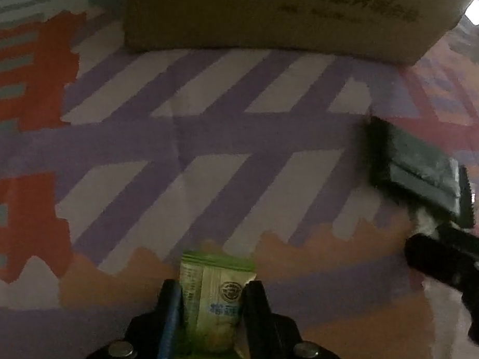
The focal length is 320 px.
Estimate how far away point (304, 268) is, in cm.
14.1
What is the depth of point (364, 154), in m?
0.17
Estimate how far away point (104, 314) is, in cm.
12.0
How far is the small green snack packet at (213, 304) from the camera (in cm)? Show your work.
Physical span ≈ 3.9 cm
Edge pixels: (209, 353), (219, 253)
Span in the image = √((219 − 209)² + (353 − 253)²) = 100 px
Distance = focal length × physical span ÷ span in the image = 320 × 3.9 ÷ 100 = 12.5 cm
